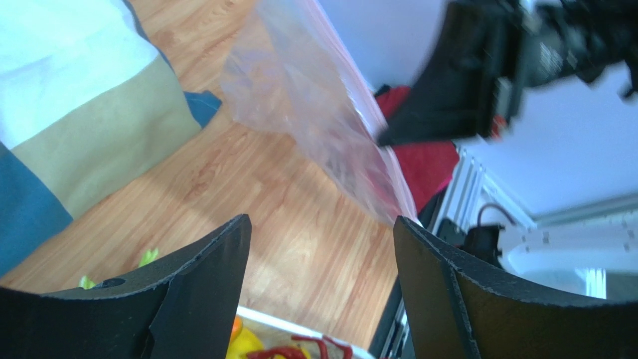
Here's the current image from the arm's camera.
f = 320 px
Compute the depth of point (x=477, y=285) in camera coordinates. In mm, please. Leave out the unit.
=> 72
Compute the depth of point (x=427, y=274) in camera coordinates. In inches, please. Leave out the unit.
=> 3.9
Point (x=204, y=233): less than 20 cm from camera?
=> No.
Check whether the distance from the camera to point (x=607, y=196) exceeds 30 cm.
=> Yes.
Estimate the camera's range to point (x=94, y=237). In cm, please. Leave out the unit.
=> 39.5
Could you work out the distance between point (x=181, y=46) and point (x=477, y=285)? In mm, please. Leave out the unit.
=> 593
